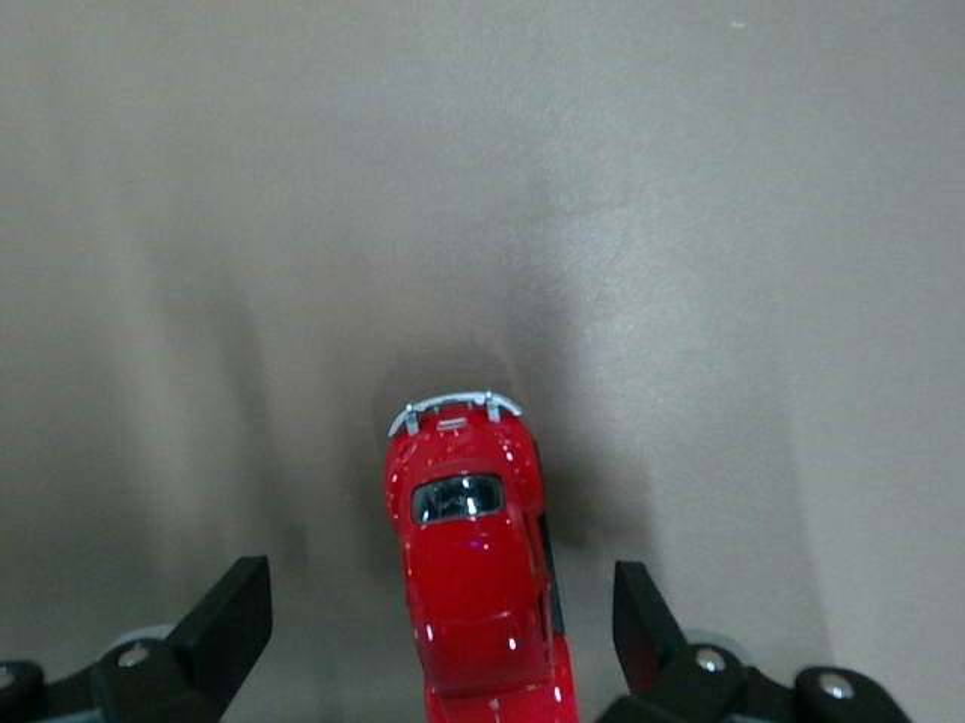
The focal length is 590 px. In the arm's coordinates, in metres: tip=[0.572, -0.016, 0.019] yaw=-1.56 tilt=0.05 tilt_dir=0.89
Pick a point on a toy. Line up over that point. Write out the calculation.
Toy: at (475, 579)
Going straight down, the gripper lands at: (447, 576)
Gap right in the picture ≈ 0.009 m
Gap up in the picture ≈ 0.011 m
Picture right, in the arm's axes = (cos(yaw), sin(yaw)) = (cos(-1.56), sin(-1.56)) = (0.011, -1.000)
Picture up, in the arm's axes = (-sin(yaw), cos(yaw)) = (1.000, 0.011)
Move = gap right × picture right + gap up × picture up = 0.009 × (0.011, -1.000) + 0.011 × (1.000, 0.011) = (0.011, -0.009) m
Target = tip + move = (0.572, -0.016) + (0.011, -0.009) = (0.583, -0.025) m
Length of the move = √(0.011² + (-0.009)²) = 0.014 m
Lined up already (within 0.02 m)? 0.014 < 0.02, so yes
